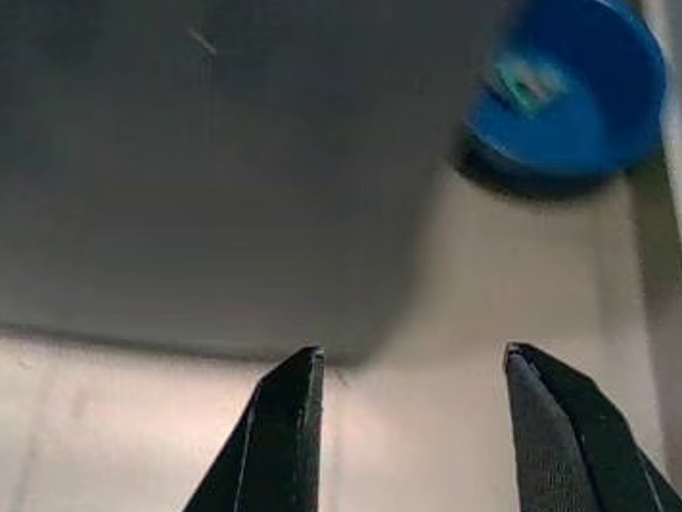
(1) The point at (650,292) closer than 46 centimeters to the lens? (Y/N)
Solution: N
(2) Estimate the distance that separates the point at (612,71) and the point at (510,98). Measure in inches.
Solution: ~4.8 inches
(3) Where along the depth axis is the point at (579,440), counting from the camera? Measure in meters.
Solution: The point at (579,440) sits about 0.083 meters away.
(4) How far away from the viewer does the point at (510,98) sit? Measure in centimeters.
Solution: I'd estimate 96.5 centimeters.
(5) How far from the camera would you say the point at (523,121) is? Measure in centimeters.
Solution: That's 96.5 centimeters.
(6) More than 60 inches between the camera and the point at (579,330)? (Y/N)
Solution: N
